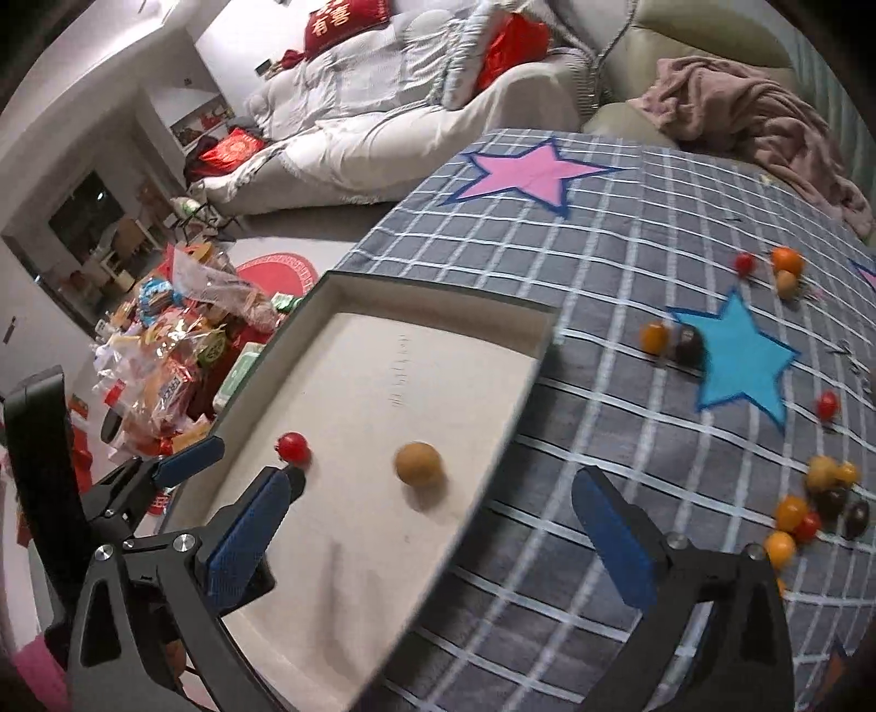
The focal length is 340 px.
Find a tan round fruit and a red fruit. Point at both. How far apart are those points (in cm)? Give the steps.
Tan round fruit: pixel (418, 460), depth ≈ 18.0 cm
Red fruit: pixel (293, 448), depth ≈ 21.2 cm
Difference in the image plane ≈ 8.6 cm
Depth difference = 21.2 − 18.0 = 3.2 cm
Total distance = √(difference in the image plane² + depth difference²) = √(8.6² + 3.2²) = 9.2 cm
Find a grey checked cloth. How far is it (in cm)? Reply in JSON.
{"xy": [524, 621], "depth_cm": 13.7}
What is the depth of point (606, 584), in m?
0.134
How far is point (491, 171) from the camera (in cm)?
38.7
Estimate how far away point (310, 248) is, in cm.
155.8
